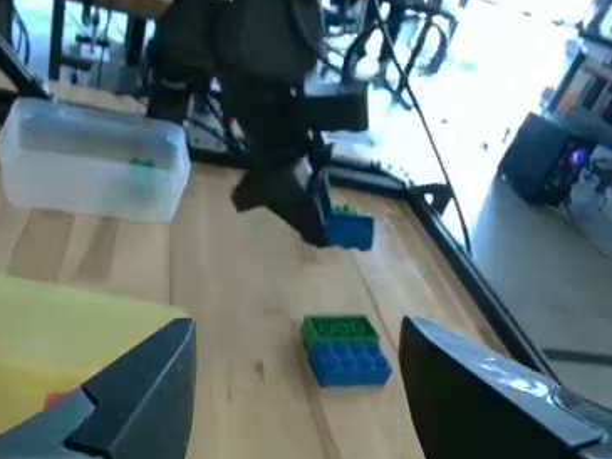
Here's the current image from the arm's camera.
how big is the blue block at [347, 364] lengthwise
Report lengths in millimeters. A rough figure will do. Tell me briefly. around 67 mm
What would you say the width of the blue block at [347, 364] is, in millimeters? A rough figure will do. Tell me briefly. About 35 mm.
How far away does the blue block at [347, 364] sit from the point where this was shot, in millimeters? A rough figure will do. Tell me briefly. About 451 mm from the camera.
